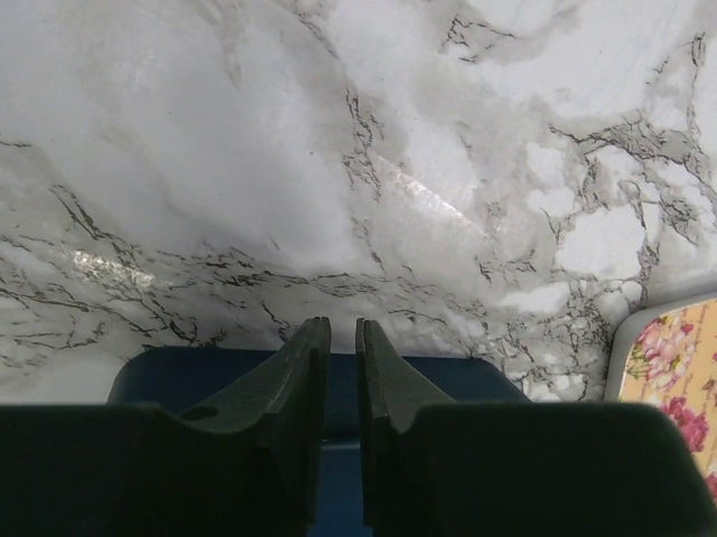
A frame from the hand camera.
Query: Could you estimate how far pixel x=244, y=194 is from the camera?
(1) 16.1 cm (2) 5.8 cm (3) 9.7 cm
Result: 1
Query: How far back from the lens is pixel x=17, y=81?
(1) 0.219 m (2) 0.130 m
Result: 2
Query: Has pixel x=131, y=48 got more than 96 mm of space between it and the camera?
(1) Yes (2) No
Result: 1
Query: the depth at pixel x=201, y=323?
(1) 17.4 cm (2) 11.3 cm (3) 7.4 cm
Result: 1
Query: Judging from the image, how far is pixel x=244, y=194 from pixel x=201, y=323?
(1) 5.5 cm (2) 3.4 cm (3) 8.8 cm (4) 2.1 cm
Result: 1
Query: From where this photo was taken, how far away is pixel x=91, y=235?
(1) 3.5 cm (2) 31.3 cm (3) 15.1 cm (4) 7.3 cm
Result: 3
